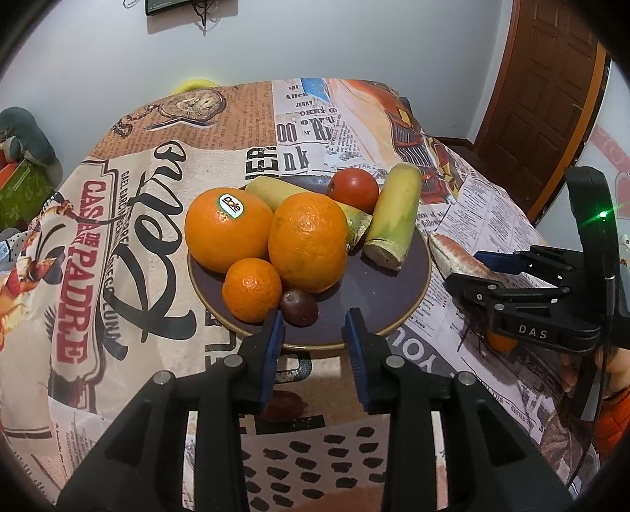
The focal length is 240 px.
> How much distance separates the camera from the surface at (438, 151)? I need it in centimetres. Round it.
About 33 cm.
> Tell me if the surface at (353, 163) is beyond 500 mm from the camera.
no
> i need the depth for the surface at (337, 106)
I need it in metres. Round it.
Depth: 0.37 m.
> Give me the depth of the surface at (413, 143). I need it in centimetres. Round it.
Estimated at 34 cm.
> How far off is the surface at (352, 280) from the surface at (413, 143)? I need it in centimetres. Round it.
Best guess: 28 cm.
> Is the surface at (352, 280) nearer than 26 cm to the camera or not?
yes
